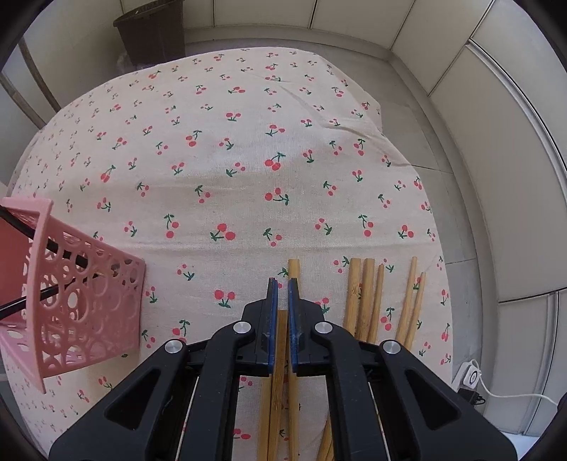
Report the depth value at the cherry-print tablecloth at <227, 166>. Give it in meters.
0.157
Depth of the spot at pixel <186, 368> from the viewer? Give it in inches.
2.4
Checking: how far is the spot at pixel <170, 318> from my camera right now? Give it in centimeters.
12.8
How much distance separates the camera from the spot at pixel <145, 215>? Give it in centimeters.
14.5
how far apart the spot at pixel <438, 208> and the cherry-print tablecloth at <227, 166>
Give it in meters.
0.600
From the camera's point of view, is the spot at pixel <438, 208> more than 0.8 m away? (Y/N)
N
